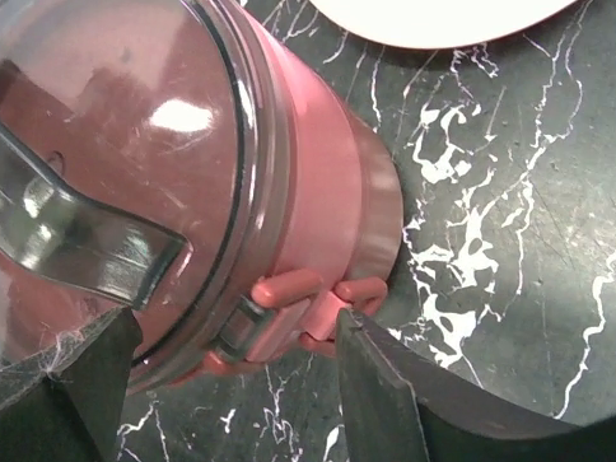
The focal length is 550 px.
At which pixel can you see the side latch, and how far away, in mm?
(292,315), 160 mm

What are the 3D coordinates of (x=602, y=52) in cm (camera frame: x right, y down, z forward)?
(14.0, -8.5, 28.0)

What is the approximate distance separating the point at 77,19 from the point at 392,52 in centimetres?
19.4

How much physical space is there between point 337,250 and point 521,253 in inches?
5.29

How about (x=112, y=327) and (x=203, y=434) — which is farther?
(x=203, y=434)

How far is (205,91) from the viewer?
0.487ft

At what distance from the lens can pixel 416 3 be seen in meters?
0.298

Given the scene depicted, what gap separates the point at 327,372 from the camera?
31.8 cm

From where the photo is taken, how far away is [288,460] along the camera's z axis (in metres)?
0.323

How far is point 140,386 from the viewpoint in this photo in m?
0.155

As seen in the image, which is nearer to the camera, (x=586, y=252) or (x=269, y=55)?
(x=269, y=55)

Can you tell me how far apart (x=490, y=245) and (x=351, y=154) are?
124mm

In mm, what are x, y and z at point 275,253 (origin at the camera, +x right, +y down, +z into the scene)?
(-9, 6, 151)

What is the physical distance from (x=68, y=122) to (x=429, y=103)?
0.202m

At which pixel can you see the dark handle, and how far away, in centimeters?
(31, 205), 12.9 centimeters

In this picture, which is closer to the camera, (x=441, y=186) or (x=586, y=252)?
(x=586, y=252)

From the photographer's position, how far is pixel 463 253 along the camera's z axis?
29.5 centimetres

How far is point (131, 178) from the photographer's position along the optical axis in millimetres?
154

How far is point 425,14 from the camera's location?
0.964 feet
